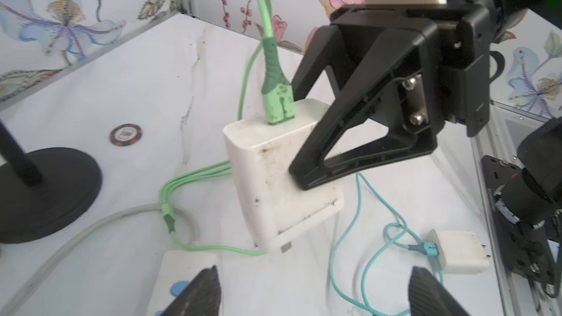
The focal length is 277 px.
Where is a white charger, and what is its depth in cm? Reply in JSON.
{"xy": [266, 161], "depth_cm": 11.5}
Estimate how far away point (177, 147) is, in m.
0.400
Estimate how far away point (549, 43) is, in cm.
57.2
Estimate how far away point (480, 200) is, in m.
0.441
